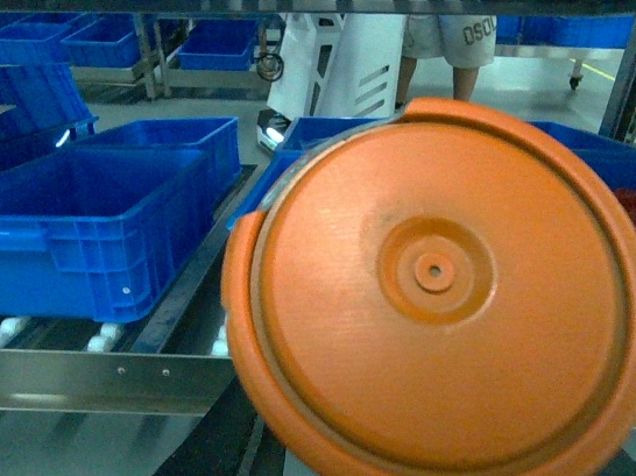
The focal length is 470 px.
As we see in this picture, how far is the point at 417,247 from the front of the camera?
71 mm

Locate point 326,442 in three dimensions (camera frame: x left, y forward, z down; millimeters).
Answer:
(-1, 70, 31)

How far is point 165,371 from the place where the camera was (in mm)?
602

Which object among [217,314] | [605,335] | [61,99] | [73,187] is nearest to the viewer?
[605,335]

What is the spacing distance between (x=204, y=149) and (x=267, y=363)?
1044 mm

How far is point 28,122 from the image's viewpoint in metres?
1.138

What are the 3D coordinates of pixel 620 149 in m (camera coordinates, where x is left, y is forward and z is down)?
(-0.665, 1.003, -0.195)

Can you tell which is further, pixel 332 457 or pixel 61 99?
pixel 61 99

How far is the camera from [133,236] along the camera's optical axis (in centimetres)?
64.7

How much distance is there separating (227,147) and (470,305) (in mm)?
1252

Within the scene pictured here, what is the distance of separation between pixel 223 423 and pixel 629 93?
1.398 m

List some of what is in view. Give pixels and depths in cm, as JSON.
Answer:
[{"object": "round orange plastic cap", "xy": [438, 305], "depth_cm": 7.1}]

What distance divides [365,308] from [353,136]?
1.06 inches

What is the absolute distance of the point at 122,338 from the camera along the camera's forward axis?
699 millimetres

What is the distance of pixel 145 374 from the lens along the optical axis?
605 mm

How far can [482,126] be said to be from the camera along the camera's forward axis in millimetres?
67

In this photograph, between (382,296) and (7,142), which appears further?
(7,142)

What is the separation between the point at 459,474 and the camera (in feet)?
0.232
